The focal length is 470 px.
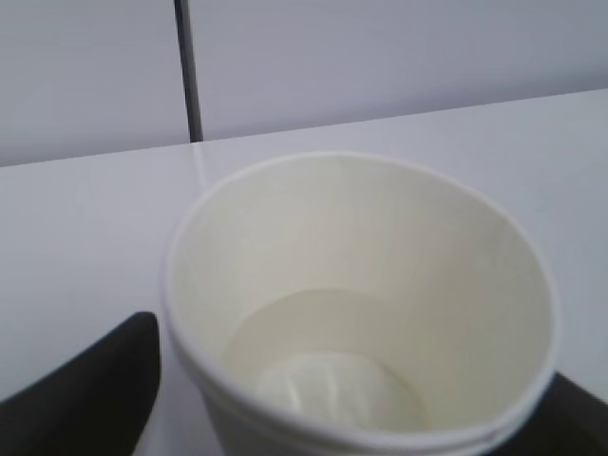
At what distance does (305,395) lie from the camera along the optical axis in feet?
0.509

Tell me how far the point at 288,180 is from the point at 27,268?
0.141 meters

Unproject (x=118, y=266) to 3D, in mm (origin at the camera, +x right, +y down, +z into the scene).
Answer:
(-80, 23, 201)

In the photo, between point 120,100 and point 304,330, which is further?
point 120,100

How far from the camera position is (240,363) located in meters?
0.156

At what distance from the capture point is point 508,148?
0.995ft

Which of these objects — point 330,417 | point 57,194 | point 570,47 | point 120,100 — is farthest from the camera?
point 570,47

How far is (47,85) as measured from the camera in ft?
0.848

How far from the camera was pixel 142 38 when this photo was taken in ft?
0.850

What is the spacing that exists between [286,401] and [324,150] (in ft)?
0.566

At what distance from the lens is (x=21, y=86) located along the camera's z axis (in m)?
0.255

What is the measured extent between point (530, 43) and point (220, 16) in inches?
9.57

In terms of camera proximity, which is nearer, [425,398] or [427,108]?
[425,398]

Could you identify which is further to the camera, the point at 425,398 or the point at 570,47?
the point at 570,47

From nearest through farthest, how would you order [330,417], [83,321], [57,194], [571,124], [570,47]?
[330,417]
[83,321]
[57,194]
[571,124]
[570,47]

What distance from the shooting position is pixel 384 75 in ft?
1.085

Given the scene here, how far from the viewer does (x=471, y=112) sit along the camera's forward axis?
34.7 cm

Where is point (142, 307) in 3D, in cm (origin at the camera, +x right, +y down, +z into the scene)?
(-6.3, 3.7, 18.4)

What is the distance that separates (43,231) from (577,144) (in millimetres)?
319

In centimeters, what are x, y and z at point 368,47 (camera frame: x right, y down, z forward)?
(4.3, -11.0, 31.3)

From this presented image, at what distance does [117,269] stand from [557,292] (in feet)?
0.610

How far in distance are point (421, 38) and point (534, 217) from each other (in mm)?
152

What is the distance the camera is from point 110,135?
285mm
